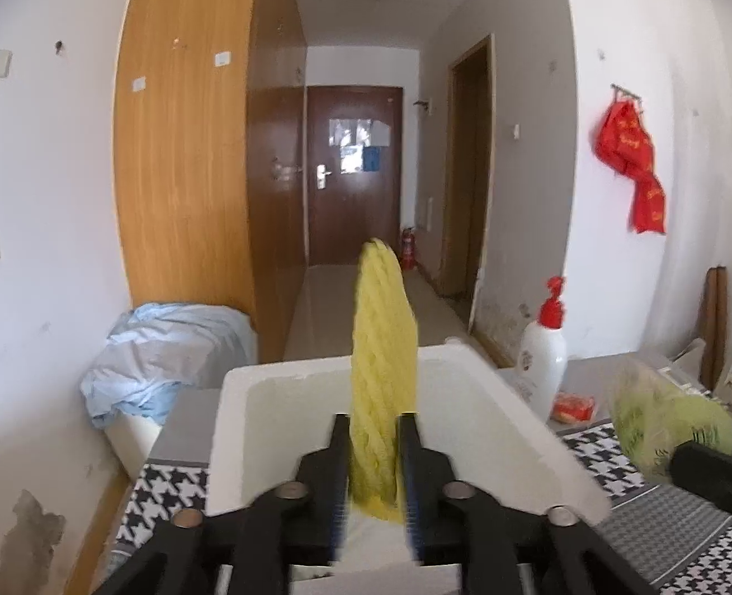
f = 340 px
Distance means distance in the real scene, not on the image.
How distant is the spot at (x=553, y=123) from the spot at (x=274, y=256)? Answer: 1.54 m.
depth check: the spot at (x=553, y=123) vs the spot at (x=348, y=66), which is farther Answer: The spot at (x=348, y=66).
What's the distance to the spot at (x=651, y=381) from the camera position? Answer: 0.10 m.
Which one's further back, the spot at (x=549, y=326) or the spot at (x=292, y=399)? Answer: The spot at (x=549, y=326).
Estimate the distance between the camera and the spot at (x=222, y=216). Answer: 1.20 m.
